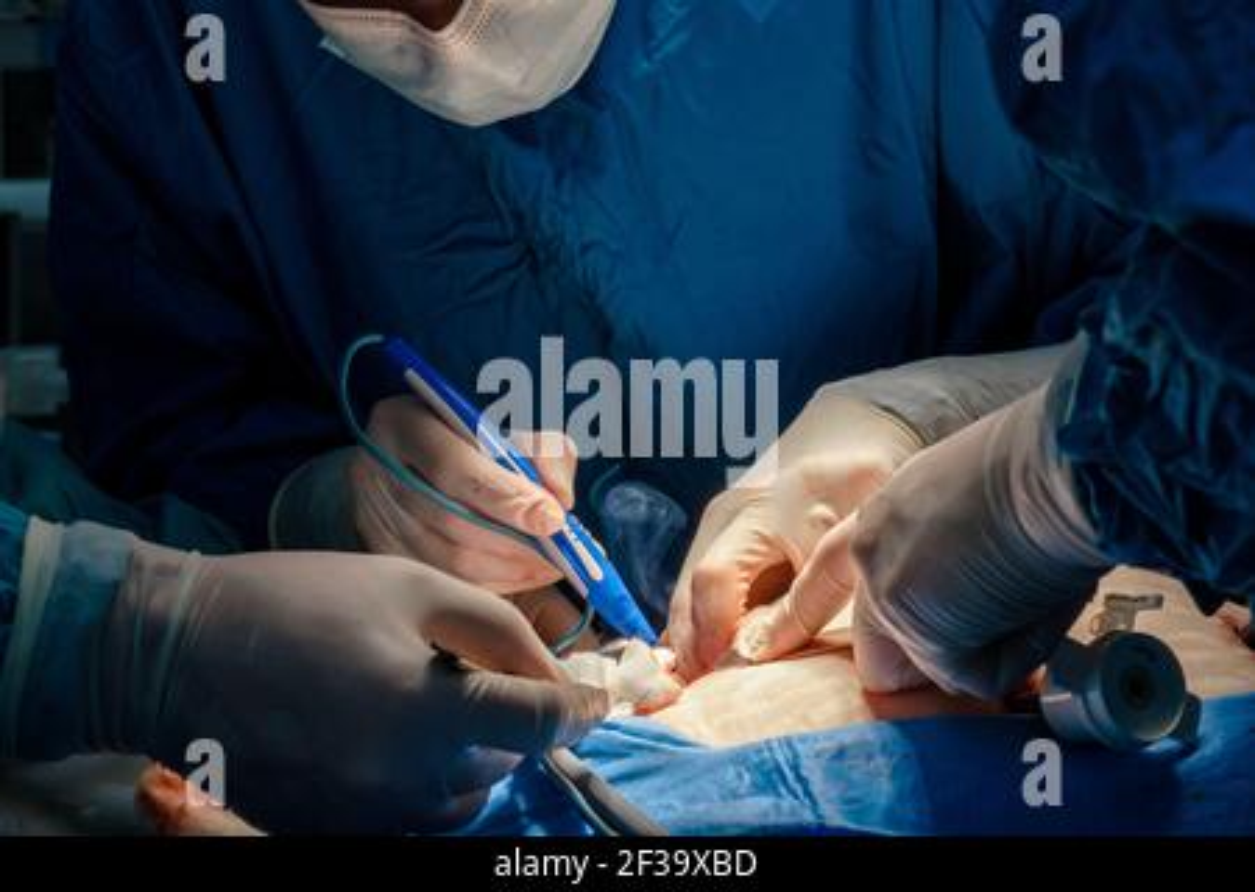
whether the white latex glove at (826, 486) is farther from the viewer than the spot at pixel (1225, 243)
yep
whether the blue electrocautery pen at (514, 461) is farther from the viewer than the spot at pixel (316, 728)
yep
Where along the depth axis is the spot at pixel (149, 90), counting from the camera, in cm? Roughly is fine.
~129 centimetres
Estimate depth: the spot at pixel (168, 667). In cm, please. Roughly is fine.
~98 centimetres
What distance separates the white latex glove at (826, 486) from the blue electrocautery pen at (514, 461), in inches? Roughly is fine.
~6 inches
